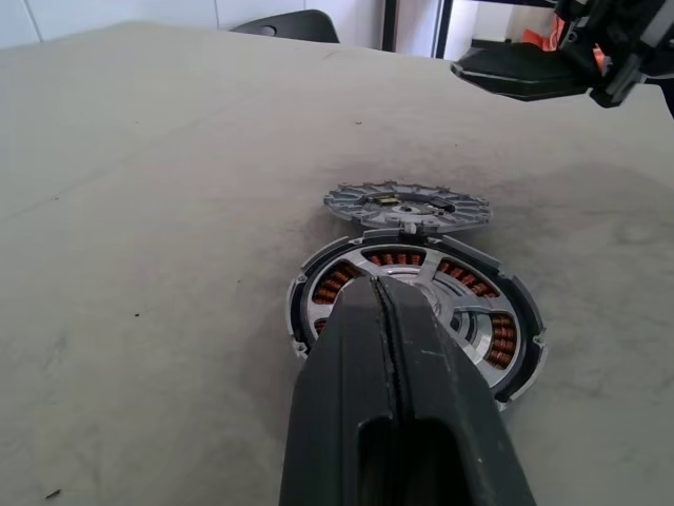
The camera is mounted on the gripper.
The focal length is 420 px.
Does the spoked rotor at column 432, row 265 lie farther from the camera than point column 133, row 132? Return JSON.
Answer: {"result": false}
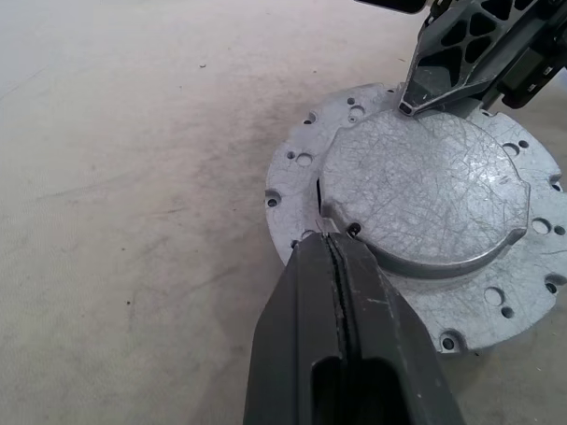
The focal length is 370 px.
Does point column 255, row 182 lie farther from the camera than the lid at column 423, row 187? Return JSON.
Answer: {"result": true}
